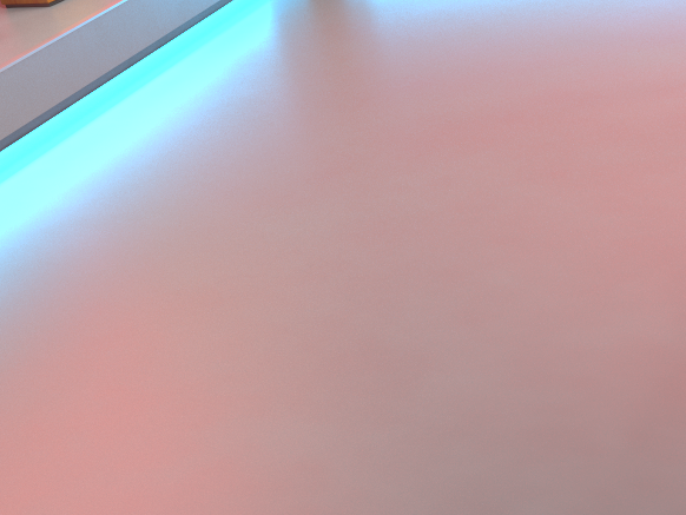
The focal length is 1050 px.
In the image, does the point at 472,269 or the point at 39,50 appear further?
the point at 39,50

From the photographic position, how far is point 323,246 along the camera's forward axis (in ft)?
6.41

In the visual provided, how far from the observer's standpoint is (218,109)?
2.79m

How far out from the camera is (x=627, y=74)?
2.35 metres

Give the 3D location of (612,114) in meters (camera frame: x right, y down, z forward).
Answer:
(0.56, -0.30, 2.18)

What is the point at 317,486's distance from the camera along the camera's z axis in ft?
4.47

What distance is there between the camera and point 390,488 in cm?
132

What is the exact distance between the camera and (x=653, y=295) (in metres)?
1.56

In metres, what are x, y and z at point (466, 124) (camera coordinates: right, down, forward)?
(0.27, -0.29, 2.31)

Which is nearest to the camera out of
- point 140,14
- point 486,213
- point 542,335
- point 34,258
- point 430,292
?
point 542,335

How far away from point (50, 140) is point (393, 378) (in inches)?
65.9

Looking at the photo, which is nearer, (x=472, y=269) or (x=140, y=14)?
(x=472, y=269)

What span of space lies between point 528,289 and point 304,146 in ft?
2.96

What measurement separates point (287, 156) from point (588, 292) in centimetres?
98

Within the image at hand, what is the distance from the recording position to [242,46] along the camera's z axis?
3.26 metres

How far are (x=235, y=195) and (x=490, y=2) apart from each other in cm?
121

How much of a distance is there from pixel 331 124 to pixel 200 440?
1.16 m

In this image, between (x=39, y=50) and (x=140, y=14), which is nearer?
(x=39, y=50)

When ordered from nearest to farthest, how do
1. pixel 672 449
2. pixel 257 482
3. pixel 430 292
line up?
pixel 672 449 → pixel 257 482 → pixel 430 292

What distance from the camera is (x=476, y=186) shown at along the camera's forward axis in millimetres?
2026

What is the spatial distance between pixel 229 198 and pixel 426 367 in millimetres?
855

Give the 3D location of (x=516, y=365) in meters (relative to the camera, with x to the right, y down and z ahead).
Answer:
(0.25, 0.16, 1.49)

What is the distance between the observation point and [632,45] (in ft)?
8.21
